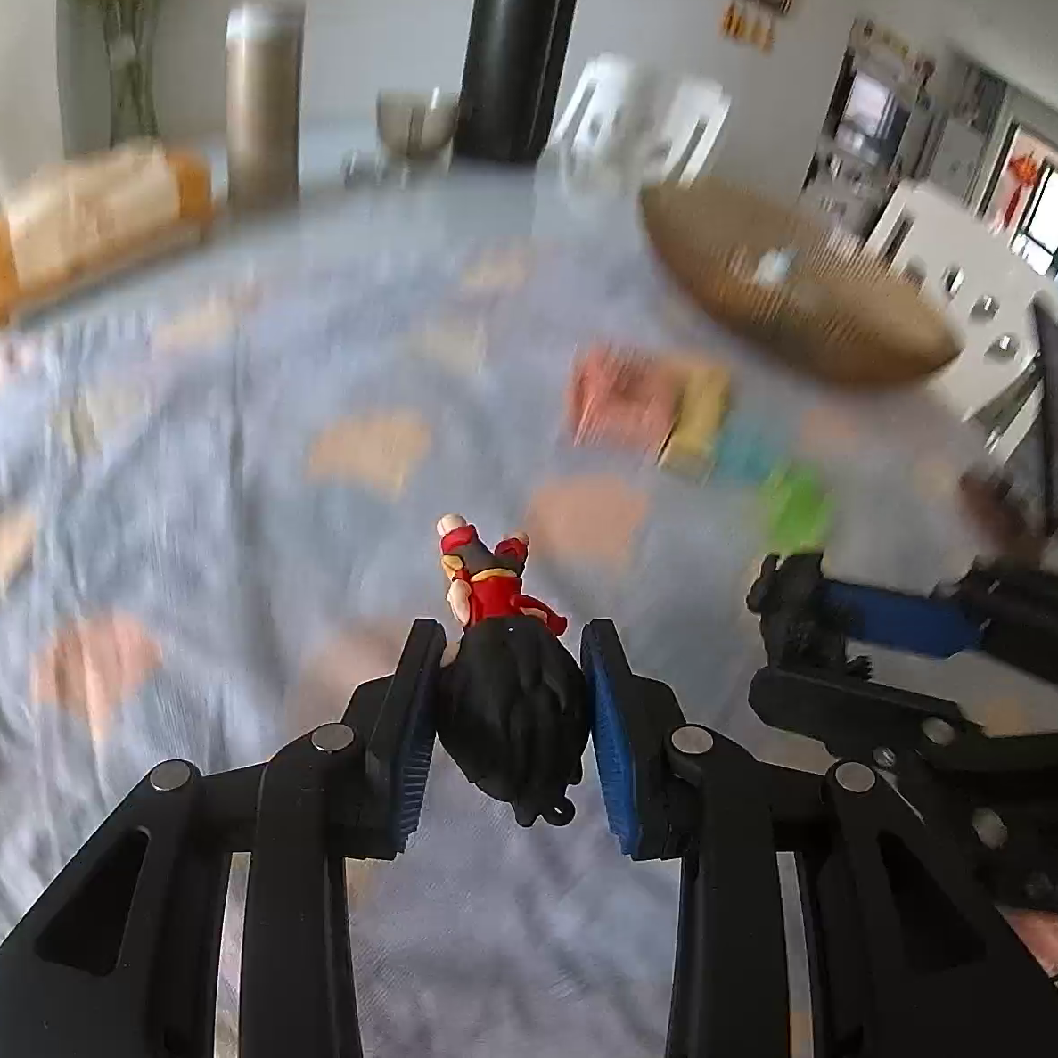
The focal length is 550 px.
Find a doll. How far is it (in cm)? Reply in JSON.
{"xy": [512, 709], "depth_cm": 9.4}
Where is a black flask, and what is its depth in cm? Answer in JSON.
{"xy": [532, 37], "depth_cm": 44.5}
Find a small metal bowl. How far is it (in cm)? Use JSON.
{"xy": [414, 122], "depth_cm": 50.8}
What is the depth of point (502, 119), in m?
0.526
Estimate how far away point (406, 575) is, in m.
0.184
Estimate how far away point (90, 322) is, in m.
0.260
